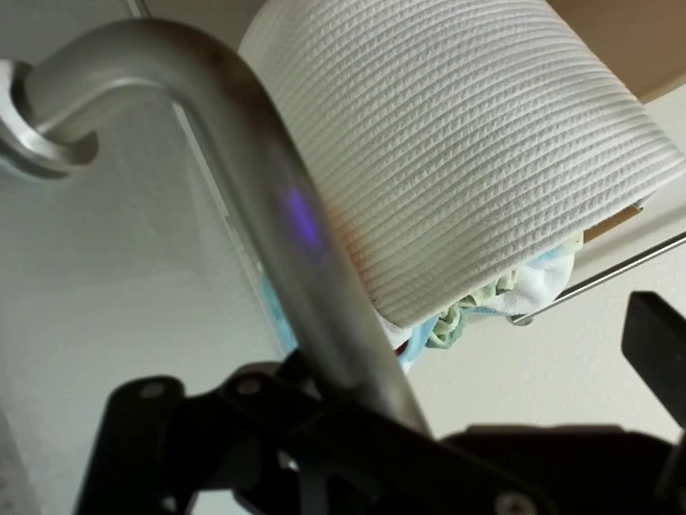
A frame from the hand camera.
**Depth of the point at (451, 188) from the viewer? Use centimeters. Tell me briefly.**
From where the picture was taken, the point at (451, 188) is about 39.9 cm away.

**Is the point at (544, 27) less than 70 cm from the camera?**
Yes.

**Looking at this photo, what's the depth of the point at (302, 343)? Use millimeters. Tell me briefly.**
From the viewpoint of this photo, the point at (302, 343) is 118 mm away.

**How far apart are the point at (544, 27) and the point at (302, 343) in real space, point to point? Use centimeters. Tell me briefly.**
Measured point to point, the point at (544, 27) and the point at (302, 343) are 44.3 cm apart.

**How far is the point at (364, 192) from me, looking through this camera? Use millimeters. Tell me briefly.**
The distance from the camera to the point at (364, 192) is 437 mm.

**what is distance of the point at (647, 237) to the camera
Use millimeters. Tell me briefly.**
The z-distance from the camera to the point at (647, 237) is 948 mm.

